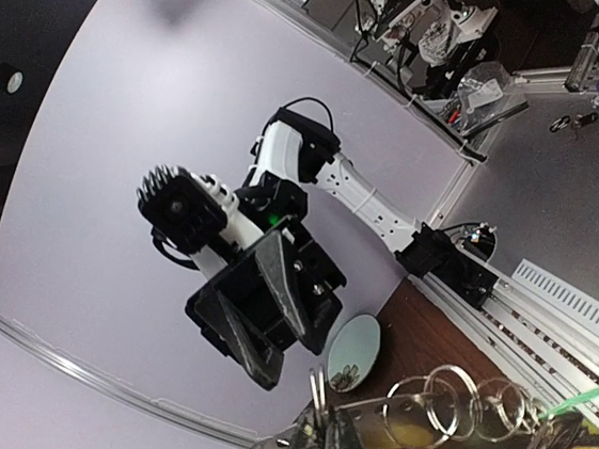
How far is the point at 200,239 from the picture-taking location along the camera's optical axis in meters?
0.213

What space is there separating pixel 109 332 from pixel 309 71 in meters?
0.786

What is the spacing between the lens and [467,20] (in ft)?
3.443

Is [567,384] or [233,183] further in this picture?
[233,183]

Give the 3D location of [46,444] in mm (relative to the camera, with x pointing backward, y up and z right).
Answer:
(-576, -489, -591)

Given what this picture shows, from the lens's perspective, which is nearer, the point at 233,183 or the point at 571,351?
the point at 571,351

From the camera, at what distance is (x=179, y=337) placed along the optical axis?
33.03 inches

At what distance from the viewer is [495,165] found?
0.699 meters

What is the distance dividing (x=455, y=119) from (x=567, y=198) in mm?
549

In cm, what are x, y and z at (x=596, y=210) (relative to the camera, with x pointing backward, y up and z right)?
(-41.7, 2.6, 45.1)

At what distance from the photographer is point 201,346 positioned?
85.4cm

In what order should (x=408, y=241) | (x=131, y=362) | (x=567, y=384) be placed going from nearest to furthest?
1. (x=567, y=384)
2. (x=408, y=241)
3. (x=131, y=362)

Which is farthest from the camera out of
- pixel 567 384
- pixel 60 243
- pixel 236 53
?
pixel 60 243

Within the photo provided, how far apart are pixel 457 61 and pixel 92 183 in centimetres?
120.9

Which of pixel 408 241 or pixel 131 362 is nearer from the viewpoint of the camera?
pixel 408 241

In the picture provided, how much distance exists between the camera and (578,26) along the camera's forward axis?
5.307 feet

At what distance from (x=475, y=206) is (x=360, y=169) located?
26.6 cm

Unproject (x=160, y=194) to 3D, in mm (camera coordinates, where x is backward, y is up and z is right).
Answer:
(-189, 17, -77)

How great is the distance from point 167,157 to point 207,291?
0.576 meters

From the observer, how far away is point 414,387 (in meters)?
0.588

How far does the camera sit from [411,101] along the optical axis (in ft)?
2.390

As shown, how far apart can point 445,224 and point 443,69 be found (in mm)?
723

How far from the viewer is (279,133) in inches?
20.24
